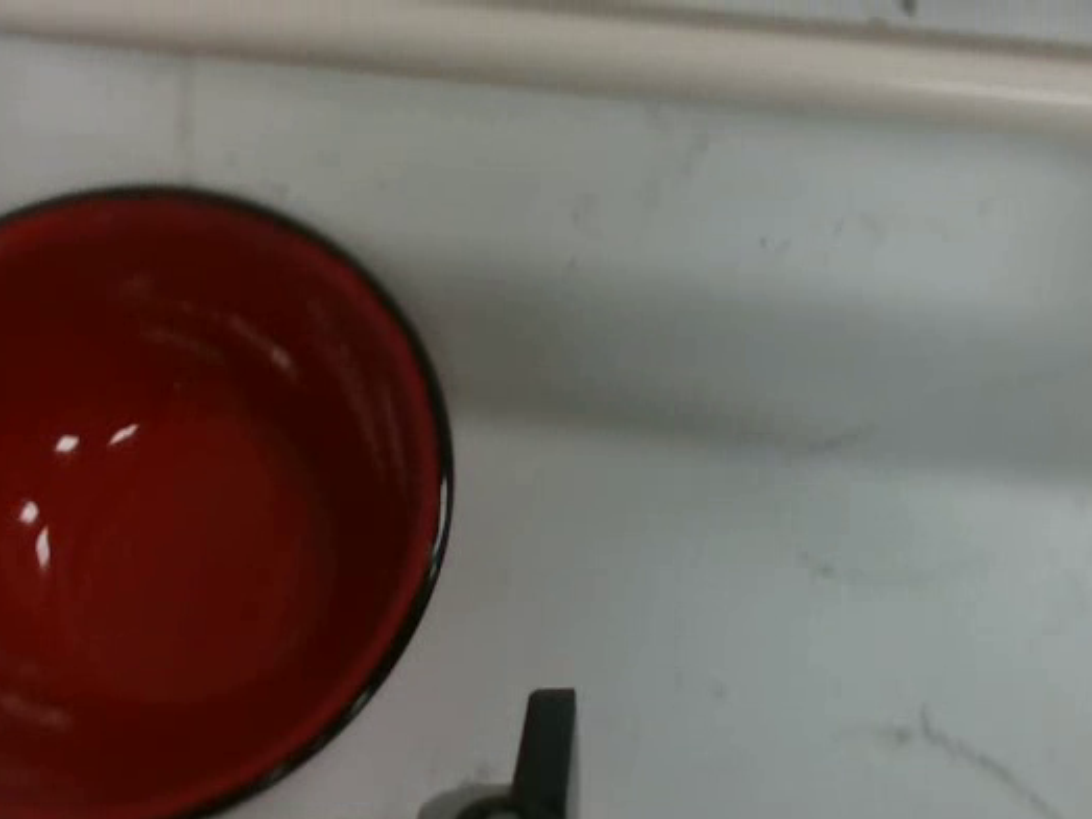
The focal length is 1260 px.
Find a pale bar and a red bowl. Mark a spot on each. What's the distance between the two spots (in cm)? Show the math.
Pale bar: at (809, 72), depth ≈ 25.0 cm
Red bowl: at (172, 512), depth ≈ 34.1 cm
Offset across the image ≈ 18.1 cm
Depth offset = 34.1 - 25.0 = 9.1 cm
Straight-line distance = sqrt(offset across the image^2 + depth offset^2) = sqrt(18.1^2 + 9.1^2) = 20.3 cm
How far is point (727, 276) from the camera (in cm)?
36.5
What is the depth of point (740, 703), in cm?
33.4
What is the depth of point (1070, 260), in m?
0.368
